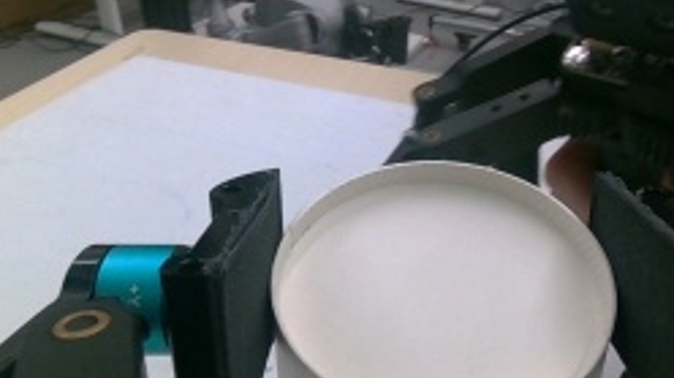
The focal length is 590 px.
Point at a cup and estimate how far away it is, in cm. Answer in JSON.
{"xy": [438, 292], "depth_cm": 9.1}
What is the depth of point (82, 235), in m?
0.365
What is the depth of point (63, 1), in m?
2.362
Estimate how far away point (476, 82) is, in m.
0.202
